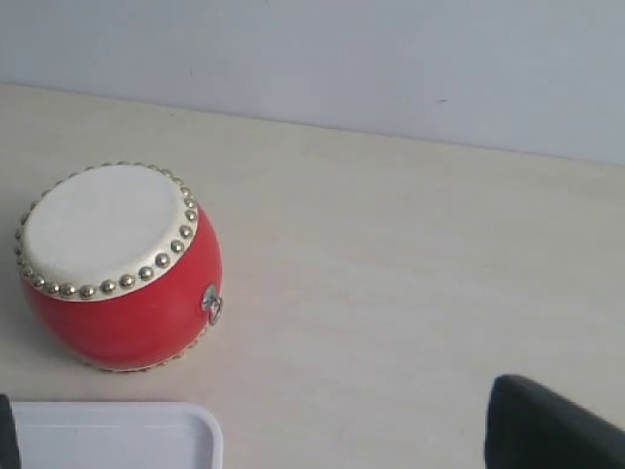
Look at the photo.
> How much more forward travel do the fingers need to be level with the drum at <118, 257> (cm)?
That'd be 24.3 centimetres.
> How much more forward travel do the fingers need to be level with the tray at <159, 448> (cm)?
That'd be 22.5 centimetres.
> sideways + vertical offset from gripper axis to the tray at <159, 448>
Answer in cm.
Aligning the claw with the tray at <159, 448> in the gripper's own frame takes 5.3 centimetres to the left and 17.9 centimetres down.
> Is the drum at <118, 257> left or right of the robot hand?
Hmm, left.
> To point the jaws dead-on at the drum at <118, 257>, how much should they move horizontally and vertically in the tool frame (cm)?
In the gripper's frame, pointing the fingers straight at the drum at <118, 257> calls for a shift of 7.4 centimetres to the left and 5.1 centimetres down.
